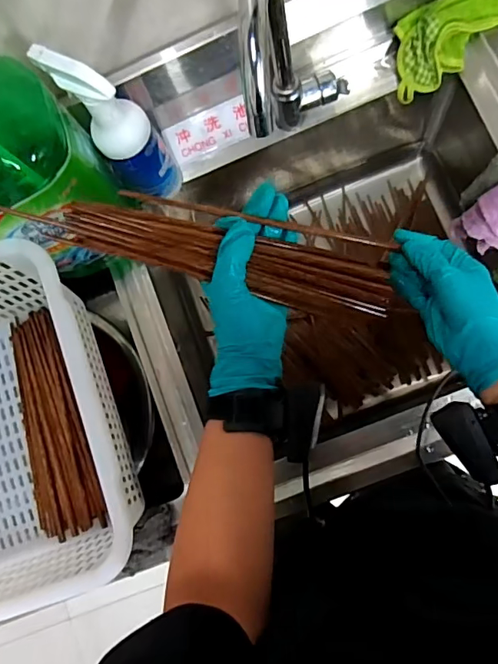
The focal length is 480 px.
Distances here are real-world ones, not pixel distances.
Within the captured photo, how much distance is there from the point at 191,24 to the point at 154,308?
1.154 feet

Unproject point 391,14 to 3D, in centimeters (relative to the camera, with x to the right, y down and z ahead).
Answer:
(19.4, -43.0, 65.5)

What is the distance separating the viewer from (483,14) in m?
0.631

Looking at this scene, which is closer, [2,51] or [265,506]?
[265,506]

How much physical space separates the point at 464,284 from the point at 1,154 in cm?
46.7

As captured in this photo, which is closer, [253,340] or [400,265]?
[253,340]

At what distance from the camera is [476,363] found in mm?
394

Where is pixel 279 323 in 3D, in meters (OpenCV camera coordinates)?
(0.028, -0.007, 0.437)

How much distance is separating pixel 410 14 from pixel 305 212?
33.4 cm

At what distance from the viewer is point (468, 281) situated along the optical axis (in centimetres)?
41.4

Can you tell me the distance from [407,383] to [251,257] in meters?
0.516

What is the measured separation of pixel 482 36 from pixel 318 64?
0.723 ft

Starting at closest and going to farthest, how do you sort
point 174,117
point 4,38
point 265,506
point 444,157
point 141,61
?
point 265,506, point 4,38, point 141,61, point 174,117, point 444,157

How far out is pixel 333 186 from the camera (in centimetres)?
89.5

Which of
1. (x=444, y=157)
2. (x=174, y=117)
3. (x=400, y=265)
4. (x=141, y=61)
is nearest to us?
(x=400, y=265)

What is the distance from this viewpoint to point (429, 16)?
2.070ft

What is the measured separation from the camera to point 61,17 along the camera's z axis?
54.0 cm

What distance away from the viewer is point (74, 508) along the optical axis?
1.973 ft

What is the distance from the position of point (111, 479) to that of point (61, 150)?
0.329m

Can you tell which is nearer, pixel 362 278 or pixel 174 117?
pixel 362 278

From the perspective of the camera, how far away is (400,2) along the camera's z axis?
0.645 m

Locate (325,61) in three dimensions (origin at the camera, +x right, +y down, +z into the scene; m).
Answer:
(0.108, -0.379, 0.681)

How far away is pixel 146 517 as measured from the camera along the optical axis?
0.607 meters
